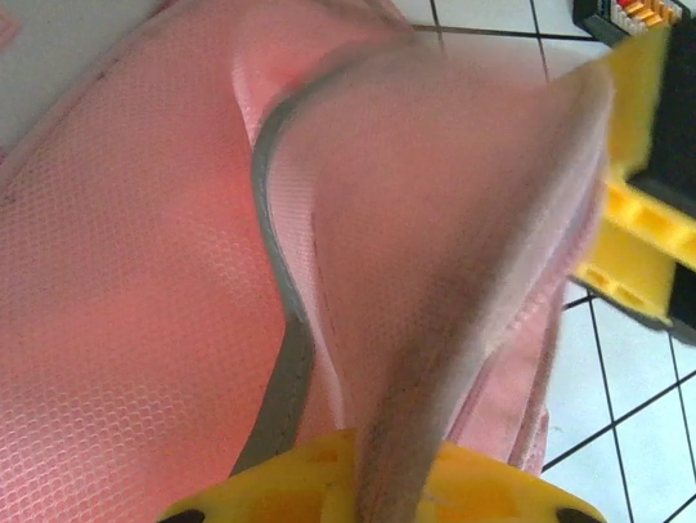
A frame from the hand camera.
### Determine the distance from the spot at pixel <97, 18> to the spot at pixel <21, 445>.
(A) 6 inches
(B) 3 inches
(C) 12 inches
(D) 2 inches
A

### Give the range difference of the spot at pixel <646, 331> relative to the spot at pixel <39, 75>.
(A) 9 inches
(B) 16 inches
A

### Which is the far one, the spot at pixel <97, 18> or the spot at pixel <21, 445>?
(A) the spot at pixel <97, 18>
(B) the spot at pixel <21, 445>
A

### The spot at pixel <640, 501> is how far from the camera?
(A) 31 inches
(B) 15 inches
B

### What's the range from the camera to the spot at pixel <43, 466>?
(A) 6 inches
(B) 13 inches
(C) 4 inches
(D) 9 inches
A

